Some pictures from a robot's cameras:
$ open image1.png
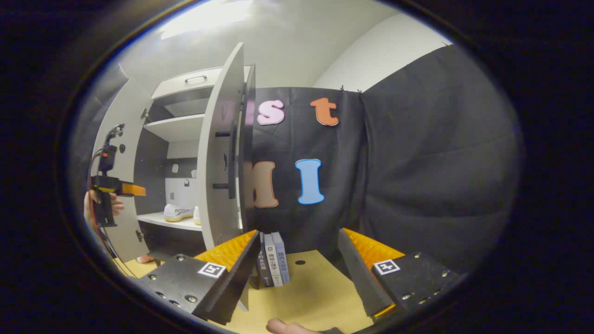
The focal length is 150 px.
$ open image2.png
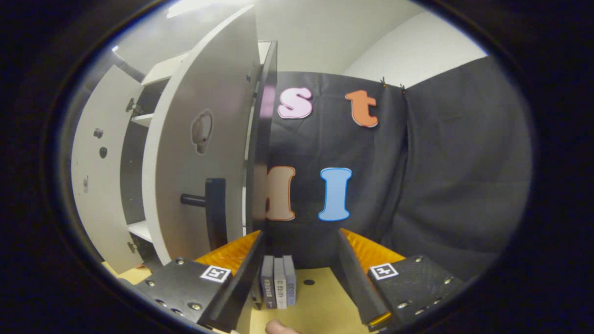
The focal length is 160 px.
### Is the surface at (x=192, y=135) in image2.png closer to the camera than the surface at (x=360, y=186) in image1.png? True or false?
true

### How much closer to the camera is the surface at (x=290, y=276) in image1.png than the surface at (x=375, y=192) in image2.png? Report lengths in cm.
25.6cm

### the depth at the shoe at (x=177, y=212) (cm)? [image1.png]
about 39.6cm

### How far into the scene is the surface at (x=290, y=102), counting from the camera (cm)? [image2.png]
about 85.2cm

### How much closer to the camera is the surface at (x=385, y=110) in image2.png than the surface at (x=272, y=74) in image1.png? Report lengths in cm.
110.3cm

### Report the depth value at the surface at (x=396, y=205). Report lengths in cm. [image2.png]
about 79.8cm

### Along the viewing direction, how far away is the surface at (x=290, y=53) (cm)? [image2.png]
about 163.6cm

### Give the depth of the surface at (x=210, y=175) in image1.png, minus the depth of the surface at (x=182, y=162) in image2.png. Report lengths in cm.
9.2cm

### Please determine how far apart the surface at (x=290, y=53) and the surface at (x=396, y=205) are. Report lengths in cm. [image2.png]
about 232.4cm

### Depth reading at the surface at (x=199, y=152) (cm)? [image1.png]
about 18.7cm

